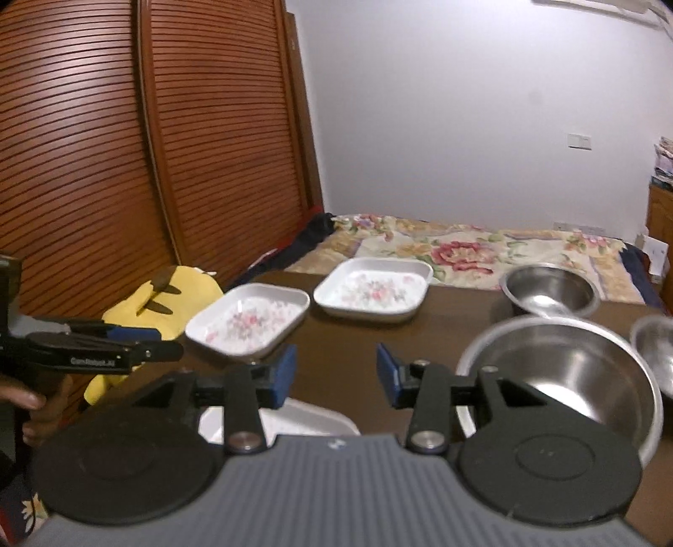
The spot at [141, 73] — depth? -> Depth: 1.9 feet.
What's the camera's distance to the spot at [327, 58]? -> About 5.9 feet.
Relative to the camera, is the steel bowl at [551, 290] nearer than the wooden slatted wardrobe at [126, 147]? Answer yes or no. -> yes
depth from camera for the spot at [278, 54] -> 3.5 feet from the camera.
